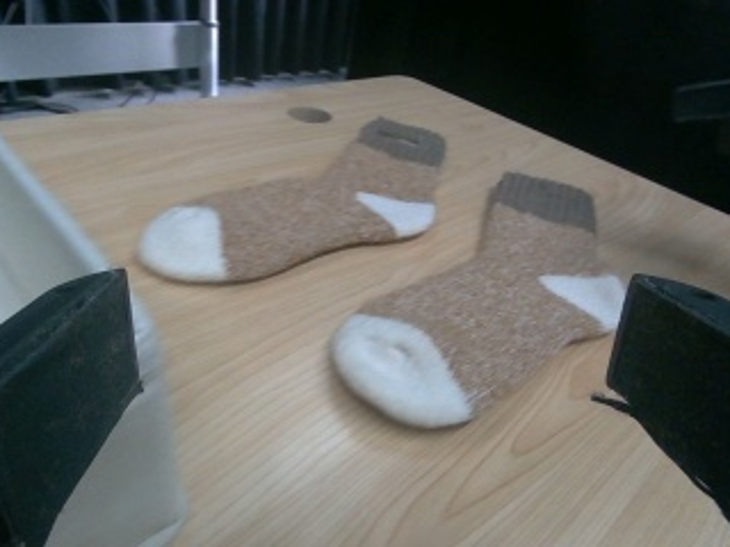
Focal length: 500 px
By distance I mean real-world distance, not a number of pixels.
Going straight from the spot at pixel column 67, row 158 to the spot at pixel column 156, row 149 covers 2.9 inches.
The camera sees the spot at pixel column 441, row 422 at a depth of 9.2 inches.
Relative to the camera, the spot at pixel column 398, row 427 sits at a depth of 9.4 inches.
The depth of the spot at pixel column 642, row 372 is 3.4 inches.
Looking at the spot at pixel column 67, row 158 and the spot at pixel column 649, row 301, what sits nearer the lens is the spot at pixel column 649, row 301.
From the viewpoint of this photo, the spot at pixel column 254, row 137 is 18.9 inches away.
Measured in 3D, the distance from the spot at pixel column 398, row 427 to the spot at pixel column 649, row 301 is 6.8 inches.
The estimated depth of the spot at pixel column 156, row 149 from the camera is 16.8 inches.
